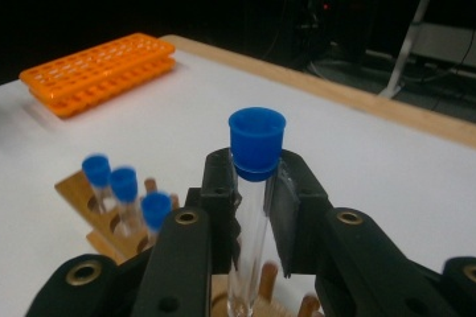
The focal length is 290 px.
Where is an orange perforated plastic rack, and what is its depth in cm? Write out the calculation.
Location: (78, 81)
Edges: (36, 97), (174, 49)
Apparent size = sqrt((174 - 36)^2 + (97 - 49)^2) = 146 px
Actual size: about 24.0 cm
Distance from the camera = focal length * actual size / apparent size = 290 * 24.0 / 146 = 47.7 cm
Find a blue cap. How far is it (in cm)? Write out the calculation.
Location: (257, 123)
Edges: (257, 107), (257, 180)
Apparent size = 180 - 107 = 73 px
Actual size: about 1.9 cm
Distance from the camera = focal length * actual size / apparent size = 290 * 1.9 / 73 = 7.5 cm
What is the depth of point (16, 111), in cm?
47.4
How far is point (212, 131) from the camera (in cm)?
41.0
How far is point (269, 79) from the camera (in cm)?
51.7
